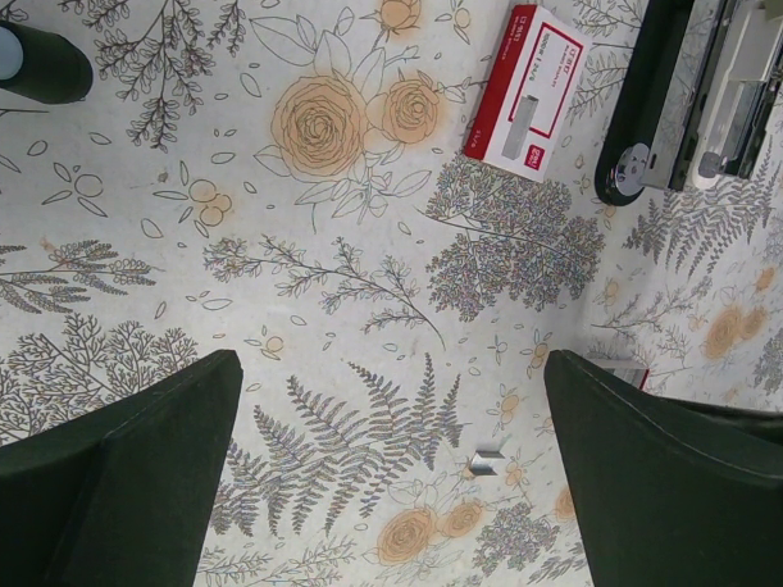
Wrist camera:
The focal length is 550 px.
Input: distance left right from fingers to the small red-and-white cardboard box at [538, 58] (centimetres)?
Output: right: 6
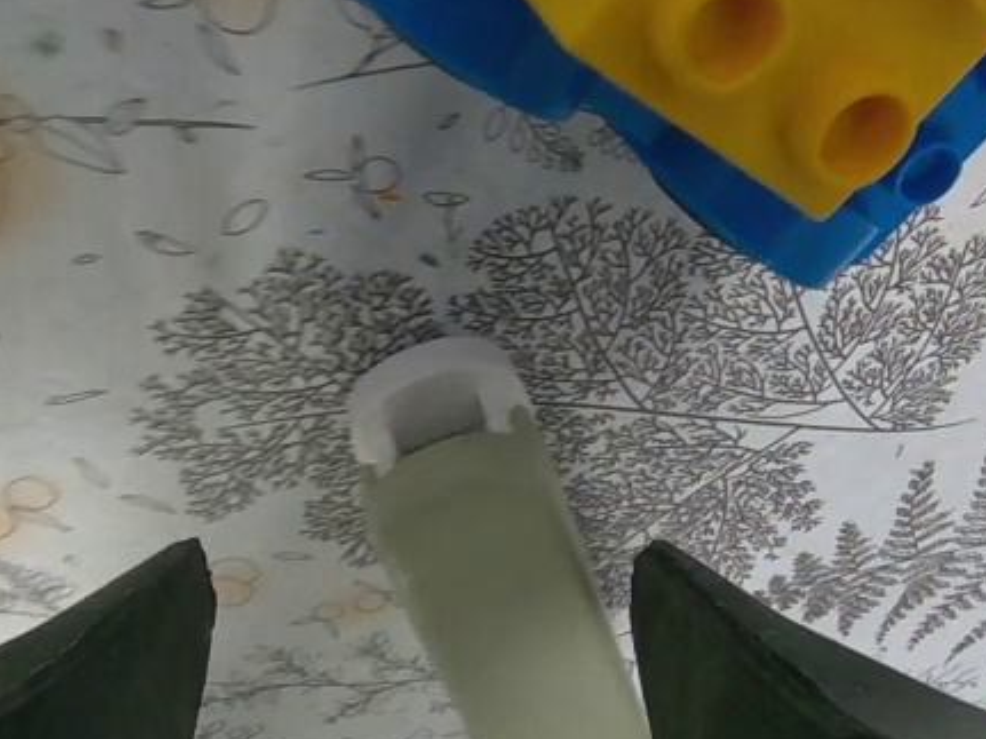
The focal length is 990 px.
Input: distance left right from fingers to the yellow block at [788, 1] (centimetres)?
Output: right: 3
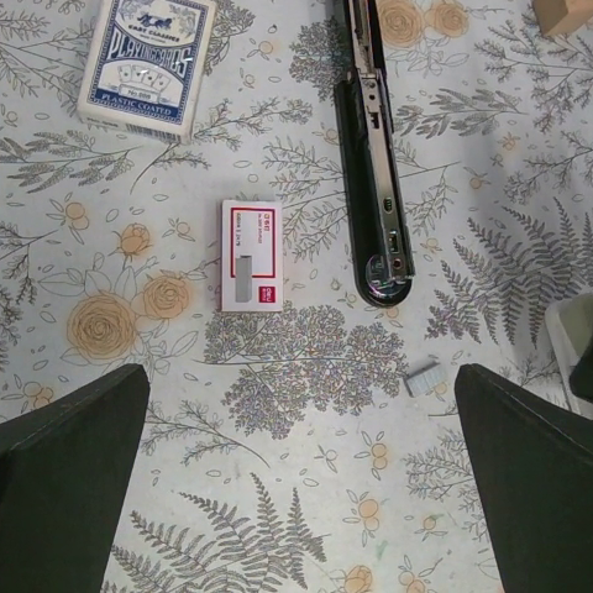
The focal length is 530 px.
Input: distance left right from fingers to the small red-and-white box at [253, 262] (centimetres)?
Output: left: 3
